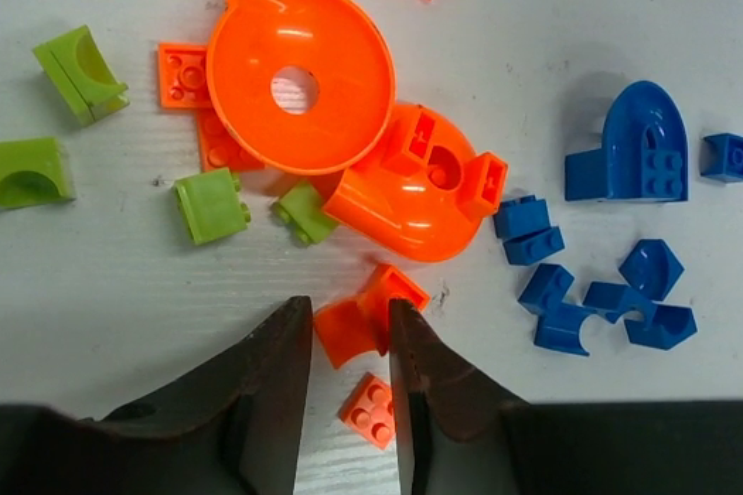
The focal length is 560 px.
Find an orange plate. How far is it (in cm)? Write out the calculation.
Location: (282, 21)
Endpoints: (213, 36), (391, 108)
Size in the image = sqrt((391 - 213)^2 + (108 - 36)^2) = 192 px
Physical size: about 4.7 cm
Depth = focal length * physical size / size in the image = 560 * 4.7 / 192 = 13.7 cm
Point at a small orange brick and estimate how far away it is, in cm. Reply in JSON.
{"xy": [367, 410], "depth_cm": 16.0}
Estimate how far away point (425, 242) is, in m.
0.151
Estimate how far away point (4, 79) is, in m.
0.128
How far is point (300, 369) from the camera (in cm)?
12.3
